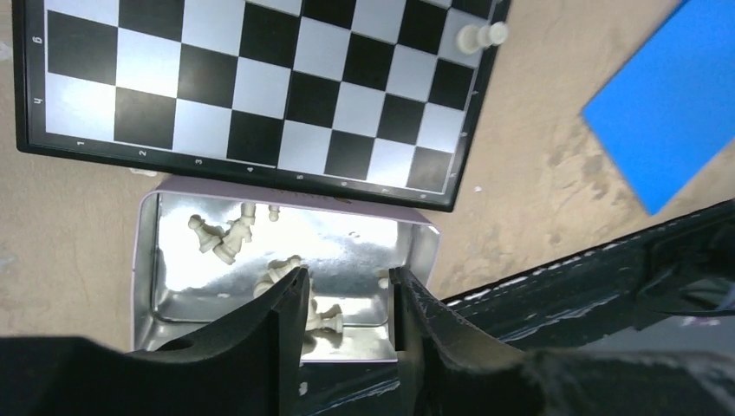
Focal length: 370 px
1. Find the real distance, not the image one, between the silver tin located at column 146, row 260 and the spot at pixel column 217, row 77. Use millimetres.
123
2. Tell me how far it is between the spot at pixel column 338, row 38 and the spot at pixel column 682, row 204. Use millimetres.
406
3. How far is the spot at pixel column 236, row 380 located from the spot at pixel column 483, row 67 (millimetres)?
267
4. How far is the spot at pixel column 345, row 102 to the spot at pixel column 186, row 163 (millimetres)?
109
5. closer to camera: the spot at pixel column 236, row 380 or the spot at pixel column 345, row 102?
spot at pixel column 236, row 380
6. what is distance of the silver tin located at column 146, row 260 to the camera
Use millimetres.
235
